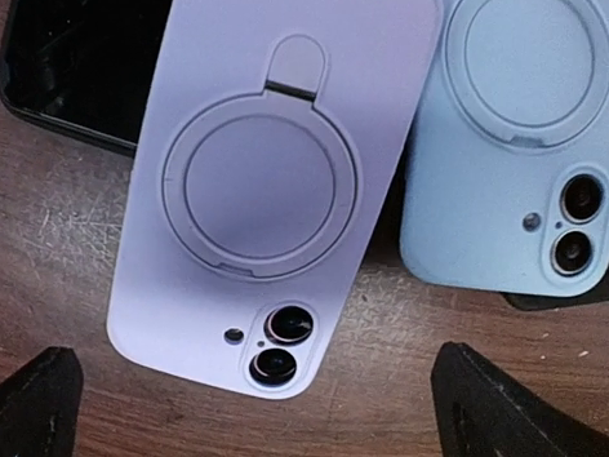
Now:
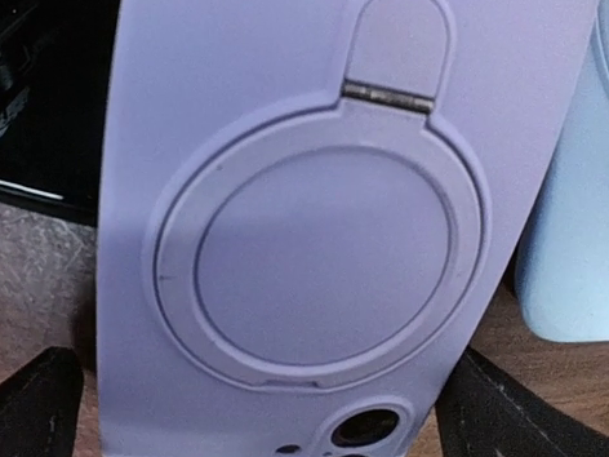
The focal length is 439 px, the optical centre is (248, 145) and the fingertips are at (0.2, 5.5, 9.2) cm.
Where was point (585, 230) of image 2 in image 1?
[441, 196]
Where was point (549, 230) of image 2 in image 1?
[414, 193]
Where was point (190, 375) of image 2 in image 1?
[173, 248]
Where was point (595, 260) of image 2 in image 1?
[452, 220]
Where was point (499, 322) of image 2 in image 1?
[398, 269]
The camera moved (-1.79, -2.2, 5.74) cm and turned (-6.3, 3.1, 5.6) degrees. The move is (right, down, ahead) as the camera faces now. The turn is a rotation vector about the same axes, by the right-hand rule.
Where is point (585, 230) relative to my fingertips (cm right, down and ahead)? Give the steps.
Match in image 1: (441, 196)
Lens distortion: too large to triangulate
Estimated depth ~ 7.2 cm
Right of the camera ~ 7.1 cm
Down from the camera ~ 1.8 cm
From the fingertips = (right, down, depth) - fingertips = (7.1, 1.8, 7.2) - (0.2, 5.5, 9.2) = (6.9, -3.7, -2.0) cm
Is that point where the fingertips would close? no
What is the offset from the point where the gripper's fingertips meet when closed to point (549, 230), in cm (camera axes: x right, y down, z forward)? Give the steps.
Match in image 1: (414, 193)
Lens distortion: too large to triangulate
Estimated depth ~ 7.5 cm
Right of the camera ~ 6.3 cm
Down from the camera ~ 1.8 cm
From the fingertips = (right, down, depth) - fingertips = (6.3, 1.8, 7.5) - (0.2, 5.5, 9.2) = (6.1, -3.7, -1.7) cm
Is that point where the fingertips would close? no
